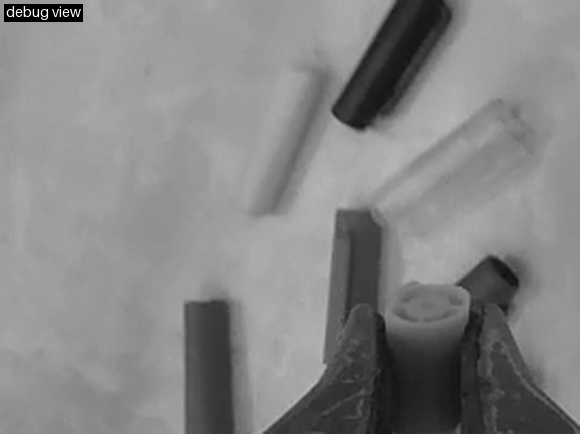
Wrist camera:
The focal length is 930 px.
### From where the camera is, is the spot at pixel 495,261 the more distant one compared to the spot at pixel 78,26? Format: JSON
{"answer": false}

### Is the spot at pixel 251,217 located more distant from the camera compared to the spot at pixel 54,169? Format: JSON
{"answer": false}

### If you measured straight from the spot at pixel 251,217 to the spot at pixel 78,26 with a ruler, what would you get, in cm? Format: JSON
{"answer_cm": 9.4}

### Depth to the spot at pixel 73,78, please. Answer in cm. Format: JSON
{"answer_cm": 31.0}

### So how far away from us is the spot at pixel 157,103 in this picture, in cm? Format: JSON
{"answer_cm": 28.9}

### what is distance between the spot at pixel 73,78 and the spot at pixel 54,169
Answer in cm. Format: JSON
{"answer_cm": 3.0}

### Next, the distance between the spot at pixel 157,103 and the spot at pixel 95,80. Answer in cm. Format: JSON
{"answer_cm": 2.8}

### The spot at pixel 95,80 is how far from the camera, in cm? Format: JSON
{"answer_cm": 30.5}

